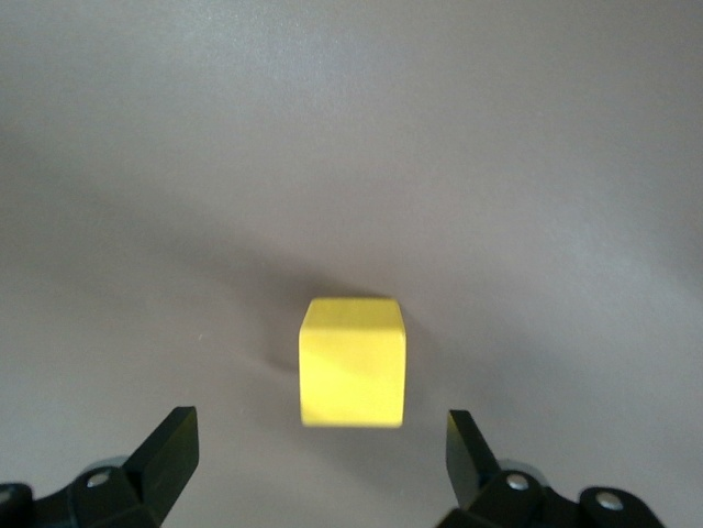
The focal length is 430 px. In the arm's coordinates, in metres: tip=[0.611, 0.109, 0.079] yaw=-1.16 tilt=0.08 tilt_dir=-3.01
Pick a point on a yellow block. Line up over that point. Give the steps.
Yellow block: at (353, 338)
Going straight down, the gripper lands at: (332, 379)
Gap right in the picture ≈ 0.011 m
Gap up in the picture ≈ 0.019 m
Picture right, in the arm's axes = (cos(yaw), sin(yaw)) = (cos(-1.16), sin(-1.16)) = (0.399, -0.917)
Picture up, in the arm's axes = (-sin(yaw), cos(yaw)) = (0.917, 0.399)
Move = gap right * picture right + gap up * picture up = 0.011 * (0.399, -0.917) + 0.019 * (0.917, 0.399) = (0.022, -0.003) m
New position = tip + move = (0.611, 0.109) + (0.022, -0.003) = (0.633, 0.106) m
Length of the move = sqrt(0.022^2 + (-0.003)^2) = 0.022 m
Lined up already (within 0.02 m)? 0.022 >= 0.02, so no
